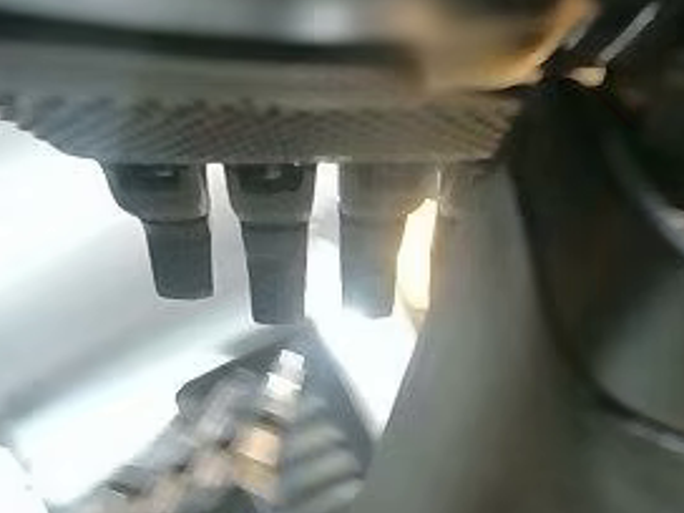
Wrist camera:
(1) If you stretched a string from the spot at [672, 209] straight to the spot at [433, 506], how long would it be?
Solution: 32mm.
(2) Guess how far the spot at [491, 51] is from the lens.
Solution: 59mm.
(3) Taking depth into account, what's the distance between the spot at [446, 403] and the spot at [491, 51]?
Solution: 28mm.
(4) What is the distance between the camera and the spot at [471, 325]?
Solution: 63mm.
(5) Checking: how far is the spot at [672, 209] from my camera right now?
Solution: 50mm.
